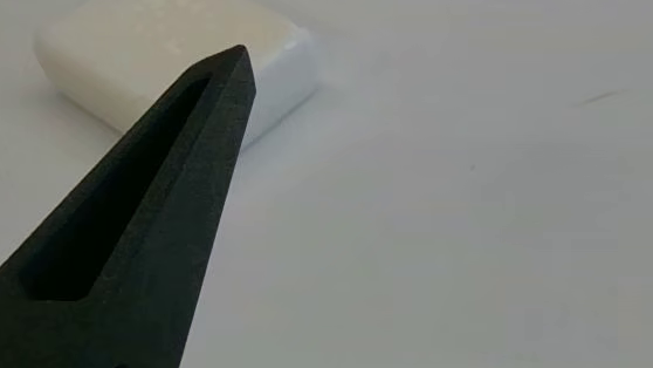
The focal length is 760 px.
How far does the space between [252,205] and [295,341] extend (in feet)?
0.18

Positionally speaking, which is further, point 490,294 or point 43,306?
point 490,294

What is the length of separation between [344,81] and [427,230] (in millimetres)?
80

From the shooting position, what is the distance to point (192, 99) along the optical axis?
0.12 metres

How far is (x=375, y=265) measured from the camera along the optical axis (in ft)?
0.85

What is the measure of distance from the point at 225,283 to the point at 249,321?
1.7 centimetres

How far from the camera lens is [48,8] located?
1.198ft

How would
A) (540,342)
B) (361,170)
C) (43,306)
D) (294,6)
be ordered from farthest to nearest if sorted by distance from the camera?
(294,6), (361,170), (540,342), (43,306)

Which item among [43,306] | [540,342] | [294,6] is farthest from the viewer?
[294,6]

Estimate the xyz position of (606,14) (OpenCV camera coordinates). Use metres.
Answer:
(0.122, -0.074, 0.311)

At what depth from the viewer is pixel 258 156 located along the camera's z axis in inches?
11.57

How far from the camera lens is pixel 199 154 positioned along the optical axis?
10.9 cm

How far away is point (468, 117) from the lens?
290mm

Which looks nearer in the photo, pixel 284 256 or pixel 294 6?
pixel 284 256

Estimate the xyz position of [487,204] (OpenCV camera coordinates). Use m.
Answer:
(0.058, 0.007, 0.266)

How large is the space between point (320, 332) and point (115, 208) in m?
0.16

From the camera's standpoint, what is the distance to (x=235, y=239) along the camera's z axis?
0.27 metres

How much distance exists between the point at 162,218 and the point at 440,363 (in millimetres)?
157

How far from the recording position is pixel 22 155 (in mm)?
312

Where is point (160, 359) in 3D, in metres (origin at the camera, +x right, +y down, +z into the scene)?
(-0.019, 0.021, 0.100)

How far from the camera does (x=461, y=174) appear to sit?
0.902 feet

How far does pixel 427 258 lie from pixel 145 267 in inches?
6.82

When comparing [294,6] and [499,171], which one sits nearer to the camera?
[499,171]
